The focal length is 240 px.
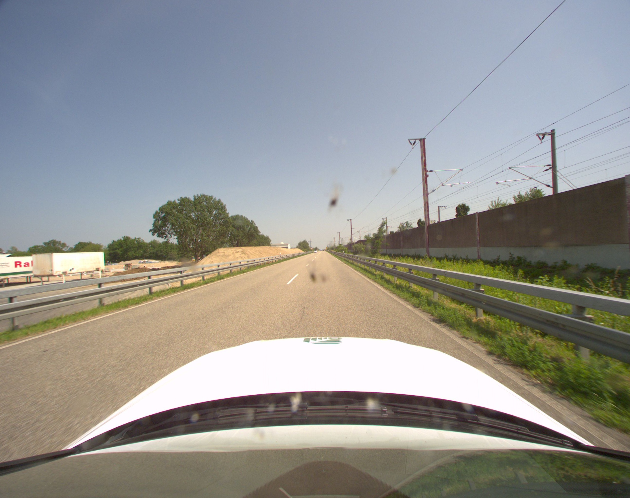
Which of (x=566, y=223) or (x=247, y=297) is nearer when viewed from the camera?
(x=247, y=297)

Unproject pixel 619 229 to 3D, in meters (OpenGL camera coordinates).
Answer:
(10.19, 0.61, -8.00)

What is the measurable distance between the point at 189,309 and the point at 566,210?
47.4 feet

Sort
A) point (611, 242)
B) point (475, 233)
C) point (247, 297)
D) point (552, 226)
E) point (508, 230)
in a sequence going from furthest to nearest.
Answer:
point (475, 233)
point (508, 230)
point (552, 226)
point (611, 242)
point (247, 297)

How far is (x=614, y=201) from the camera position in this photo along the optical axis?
809 cm

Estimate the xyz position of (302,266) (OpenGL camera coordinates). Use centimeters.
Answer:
(-158, -173, -2174)

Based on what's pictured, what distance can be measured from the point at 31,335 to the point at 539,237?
56.8 ft

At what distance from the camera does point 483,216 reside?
48.4 ft

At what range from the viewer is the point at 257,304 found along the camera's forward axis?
21.9 feet

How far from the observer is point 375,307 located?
242 inches

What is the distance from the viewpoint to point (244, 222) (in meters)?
60.5

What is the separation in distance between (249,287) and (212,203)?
31656 mm

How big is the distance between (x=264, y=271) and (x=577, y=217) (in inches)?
654

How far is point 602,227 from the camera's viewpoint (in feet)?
27.9

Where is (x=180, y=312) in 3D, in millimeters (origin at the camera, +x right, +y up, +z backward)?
(-3575, -1640, -6088)

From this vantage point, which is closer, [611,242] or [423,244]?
[611,242]

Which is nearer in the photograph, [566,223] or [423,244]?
[566,223]

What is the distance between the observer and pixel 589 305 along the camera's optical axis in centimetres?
290

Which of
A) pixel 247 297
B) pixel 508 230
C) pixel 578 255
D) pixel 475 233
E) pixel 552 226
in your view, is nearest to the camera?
pixel 247 297

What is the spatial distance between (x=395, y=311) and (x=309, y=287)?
441 cm

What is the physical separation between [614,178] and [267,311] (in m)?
12.2

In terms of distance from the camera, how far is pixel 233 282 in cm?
1169

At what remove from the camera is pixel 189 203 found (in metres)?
36.2
